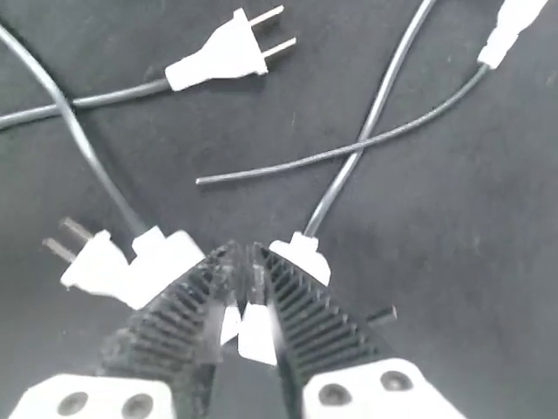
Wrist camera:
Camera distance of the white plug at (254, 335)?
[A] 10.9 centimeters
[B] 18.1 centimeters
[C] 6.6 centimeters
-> B
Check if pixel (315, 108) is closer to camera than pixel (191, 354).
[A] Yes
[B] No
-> B
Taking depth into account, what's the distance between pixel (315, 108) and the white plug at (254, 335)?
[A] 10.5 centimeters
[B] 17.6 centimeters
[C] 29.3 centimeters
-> A
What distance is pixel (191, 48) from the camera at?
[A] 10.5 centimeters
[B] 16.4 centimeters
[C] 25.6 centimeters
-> B
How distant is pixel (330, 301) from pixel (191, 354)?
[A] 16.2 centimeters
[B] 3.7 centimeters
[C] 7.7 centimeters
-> B
